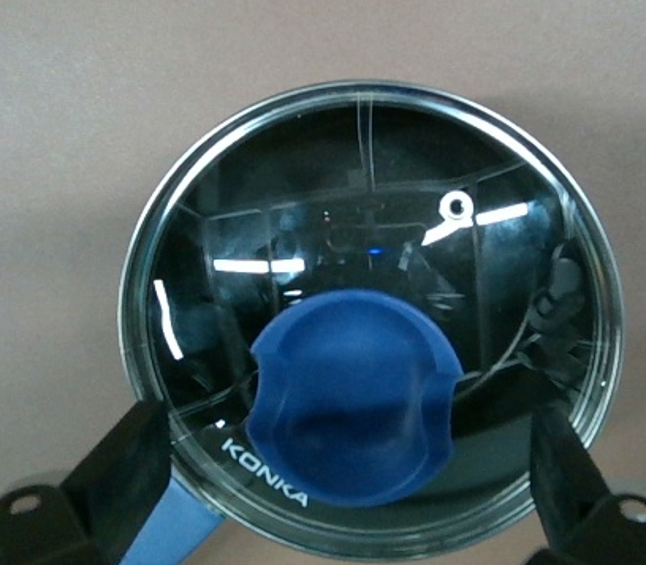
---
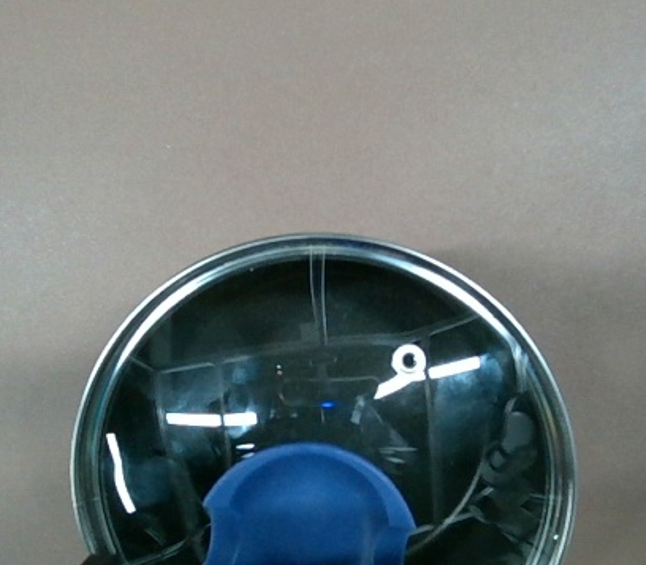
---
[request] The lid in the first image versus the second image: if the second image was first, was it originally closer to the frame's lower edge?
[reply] Yes.
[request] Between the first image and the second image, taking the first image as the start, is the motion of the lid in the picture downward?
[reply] Yes.
